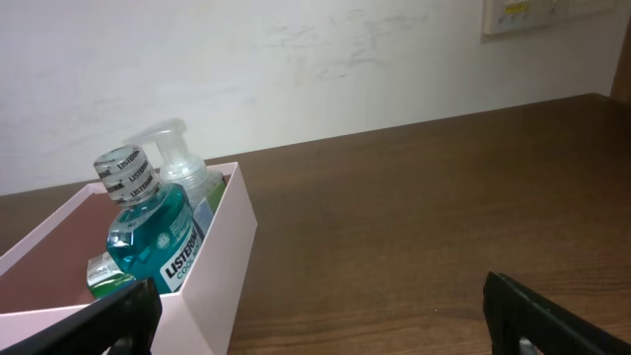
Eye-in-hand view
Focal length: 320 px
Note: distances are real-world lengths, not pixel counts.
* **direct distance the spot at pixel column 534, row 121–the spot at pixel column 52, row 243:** 72 cm
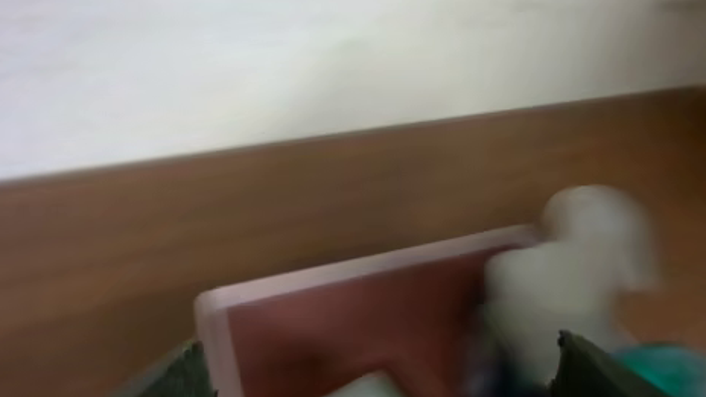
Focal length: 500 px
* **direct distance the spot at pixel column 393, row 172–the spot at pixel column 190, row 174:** 19 cm
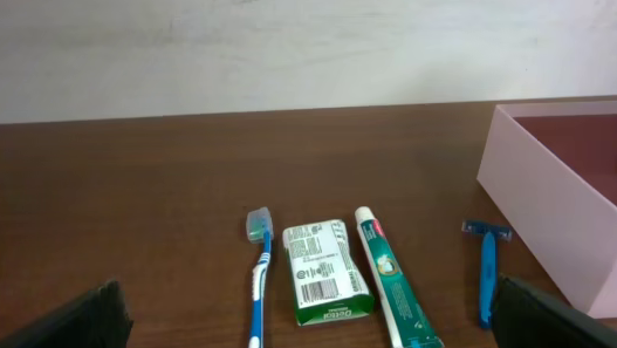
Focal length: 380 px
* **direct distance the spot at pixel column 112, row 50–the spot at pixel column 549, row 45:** 69 cm
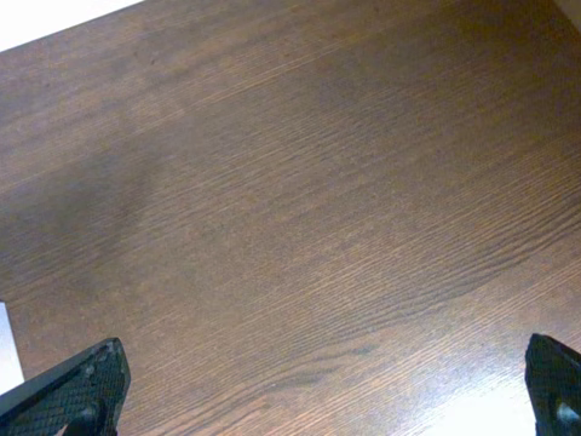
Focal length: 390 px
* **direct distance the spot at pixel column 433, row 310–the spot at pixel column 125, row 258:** 27 cm
